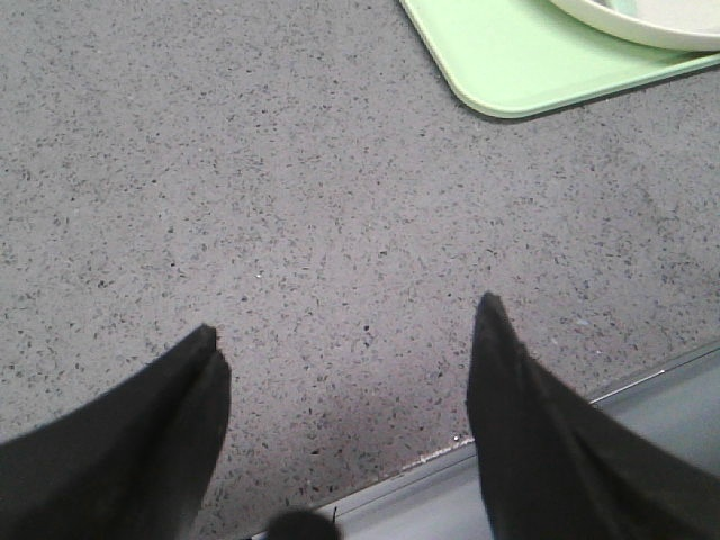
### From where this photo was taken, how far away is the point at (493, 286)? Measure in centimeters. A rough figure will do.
Close to 27 centimeters.

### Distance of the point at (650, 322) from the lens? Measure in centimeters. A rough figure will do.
Around 27 centimeters.

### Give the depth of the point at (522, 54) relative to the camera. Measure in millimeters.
Approximately 354 millimeters.

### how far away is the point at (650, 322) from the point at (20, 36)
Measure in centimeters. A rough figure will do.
39 centimeters or so.

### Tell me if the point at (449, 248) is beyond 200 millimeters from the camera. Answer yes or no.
yes

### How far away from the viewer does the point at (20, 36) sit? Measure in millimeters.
Estimated at 343 millimeters.

